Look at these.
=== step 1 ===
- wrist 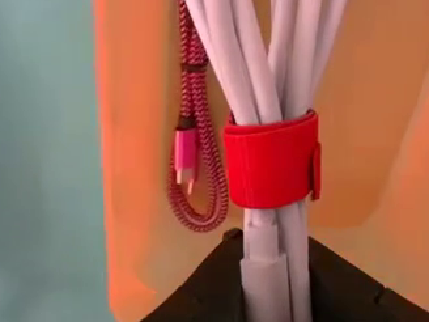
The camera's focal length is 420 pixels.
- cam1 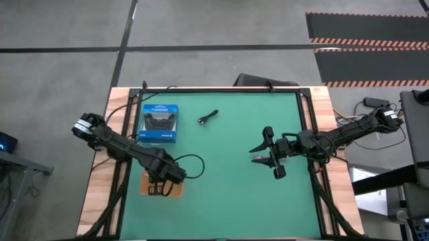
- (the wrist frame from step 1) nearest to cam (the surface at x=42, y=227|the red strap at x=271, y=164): The red strap at x=271, y=164.
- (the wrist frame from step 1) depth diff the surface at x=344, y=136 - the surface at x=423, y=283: -41 mm.
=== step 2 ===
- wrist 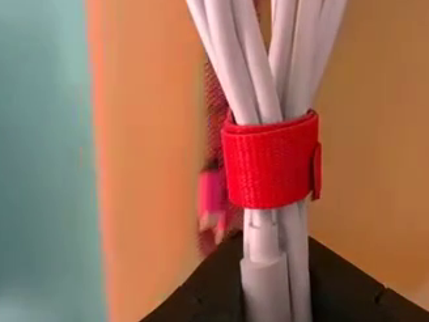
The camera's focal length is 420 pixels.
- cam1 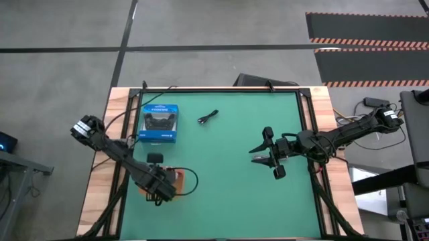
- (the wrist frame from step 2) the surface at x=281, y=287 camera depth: 77 mm.
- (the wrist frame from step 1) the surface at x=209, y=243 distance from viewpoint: 223 mm.
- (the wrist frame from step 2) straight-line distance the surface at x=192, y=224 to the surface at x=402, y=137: 97 mm.
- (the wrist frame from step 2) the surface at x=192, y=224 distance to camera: 193 mm.
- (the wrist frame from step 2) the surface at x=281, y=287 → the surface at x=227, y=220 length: 106 mm.
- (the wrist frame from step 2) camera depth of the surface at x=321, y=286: 77 mm.
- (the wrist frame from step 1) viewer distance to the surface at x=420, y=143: 197 mm.
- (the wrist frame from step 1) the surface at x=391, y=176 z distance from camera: 205 mm.
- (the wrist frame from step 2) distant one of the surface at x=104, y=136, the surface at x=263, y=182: The surface at x=104, y=136.
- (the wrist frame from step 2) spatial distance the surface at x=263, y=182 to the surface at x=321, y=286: 22 mm.
